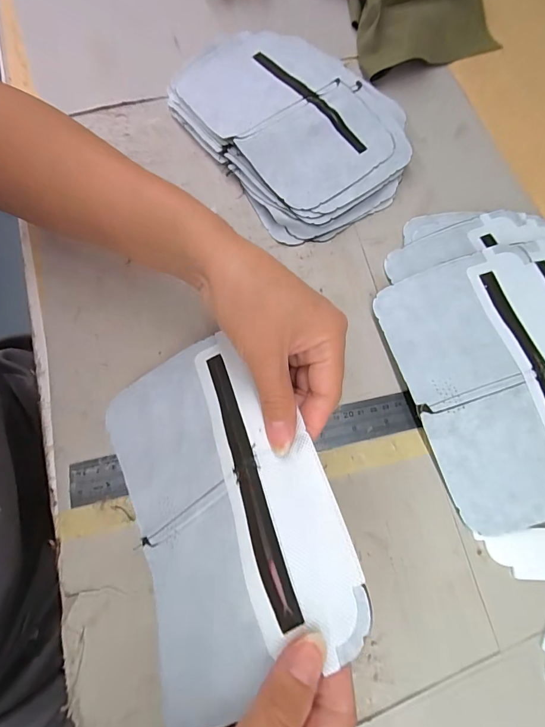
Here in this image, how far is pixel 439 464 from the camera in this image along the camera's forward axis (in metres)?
0.277

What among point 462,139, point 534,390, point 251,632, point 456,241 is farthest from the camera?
point 462,139

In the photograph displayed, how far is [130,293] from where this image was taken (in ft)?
1.018

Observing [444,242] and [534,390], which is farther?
[444,242]

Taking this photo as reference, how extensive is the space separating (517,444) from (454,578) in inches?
4.01

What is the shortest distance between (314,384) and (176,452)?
110 millimetres

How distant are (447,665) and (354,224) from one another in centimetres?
32.9

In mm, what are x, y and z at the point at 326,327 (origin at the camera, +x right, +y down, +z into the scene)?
(30, -20, 206)

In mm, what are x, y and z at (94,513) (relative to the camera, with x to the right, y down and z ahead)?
(-120, 100, 267)

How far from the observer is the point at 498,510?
271 millimetres

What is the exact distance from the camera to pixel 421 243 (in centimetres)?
32.4

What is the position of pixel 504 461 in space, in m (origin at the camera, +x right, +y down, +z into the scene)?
(0.167, 0.069, 0.274)

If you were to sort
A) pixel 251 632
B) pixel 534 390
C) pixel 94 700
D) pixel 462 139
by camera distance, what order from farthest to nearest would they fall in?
pixel 462 139 > pixel 534 390 > pixel 94 700 > pixel 251 632

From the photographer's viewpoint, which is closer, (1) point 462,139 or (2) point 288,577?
(2) point 288,577

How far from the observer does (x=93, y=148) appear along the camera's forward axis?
0.228 metres

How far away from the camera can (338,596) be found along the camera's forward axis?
0.588 ft

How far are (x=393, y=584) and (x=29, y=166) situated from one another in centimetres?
36.5

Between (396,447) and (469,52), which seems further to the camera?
(469,52)

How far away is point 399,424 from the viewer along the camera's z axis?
0.957 feet

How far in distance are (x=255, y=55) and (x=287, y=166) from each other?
141 millimetres

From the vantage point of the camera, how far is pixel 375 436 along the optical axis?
289mm

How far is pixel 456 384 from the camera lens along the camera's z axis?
0.281 meters

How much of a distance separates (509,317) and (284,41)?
35.5 centimetres
